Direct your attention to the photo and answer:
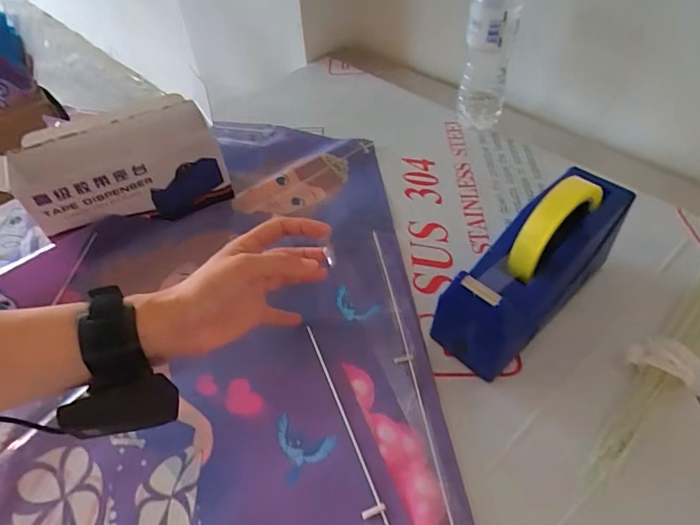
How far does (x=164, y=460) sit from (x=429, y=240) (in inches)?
13.35

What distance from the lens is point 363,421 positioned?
36.9 cm

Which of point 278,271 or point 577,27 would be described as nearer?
point 278,271

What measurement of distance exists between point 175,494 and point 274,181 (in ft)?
1.209

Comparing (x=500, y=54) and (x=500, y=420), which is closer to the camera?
(x=500, y=420)

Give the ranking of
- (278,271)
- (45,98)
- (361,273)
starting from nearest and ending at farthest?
(278,271), (361,273), (45,98)

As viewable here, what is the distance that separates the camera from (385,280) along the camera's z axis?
1.507 ft

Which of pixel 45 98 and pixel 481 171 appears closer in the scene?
pixel 481 171

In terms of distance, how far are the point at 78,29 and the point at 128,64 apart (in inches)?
13.04

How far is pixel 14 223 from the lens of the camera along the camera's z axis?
1.815 ft

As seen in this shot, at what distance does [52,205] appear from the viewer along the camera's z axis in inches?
18.14

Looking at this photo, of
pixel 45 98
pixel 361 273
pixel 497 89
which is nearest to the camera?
pixel 361 273

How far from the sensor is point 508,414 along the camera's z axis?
1.199 ft

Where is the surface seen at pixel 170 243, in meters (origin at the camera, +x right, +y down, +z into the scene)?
(-0.203, -0.021, 0.498)

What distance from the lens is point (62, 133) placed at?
1.660 ft

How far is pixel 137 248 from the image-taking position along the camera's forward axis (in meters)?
0.491

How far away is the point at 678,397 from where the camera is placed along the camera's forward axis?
35.8 centimetres

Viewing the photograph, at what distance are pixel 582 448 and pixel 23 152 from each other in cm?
61.6

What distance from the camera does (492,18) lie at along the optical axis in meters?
0.517

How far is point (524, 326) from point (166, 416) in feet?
0.912

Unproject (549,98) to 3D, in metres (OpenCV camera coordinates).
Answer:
(0.285, -0.235, 0.630)

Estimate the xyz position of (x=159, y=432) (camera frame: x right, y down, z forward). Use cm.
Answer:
(-16.2, 14.4, 37.4)

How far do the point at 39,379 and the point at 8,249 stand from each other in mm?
338
